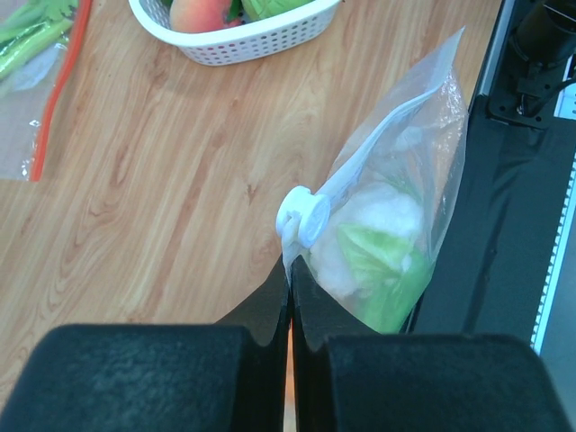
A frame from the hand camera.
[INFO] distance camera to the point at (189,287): 15.3 inches
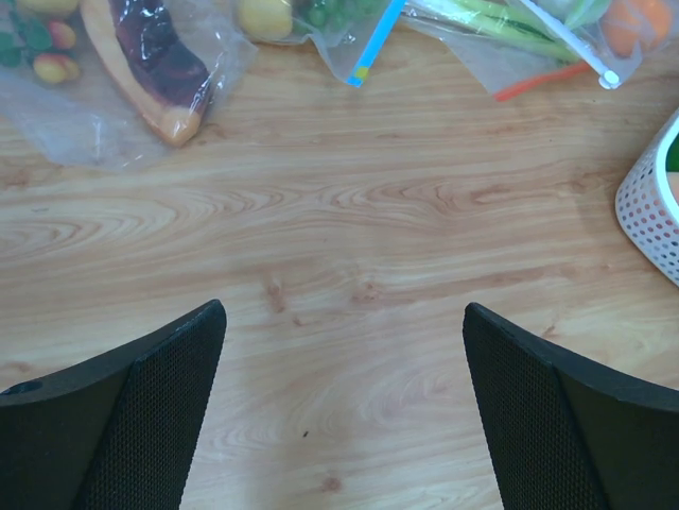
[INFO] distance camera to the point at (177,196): 15.5 inches
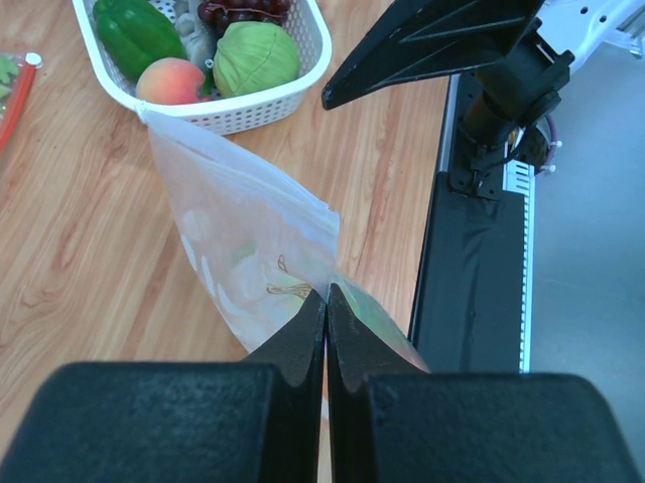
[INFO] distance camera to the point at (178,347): 14.9 inches
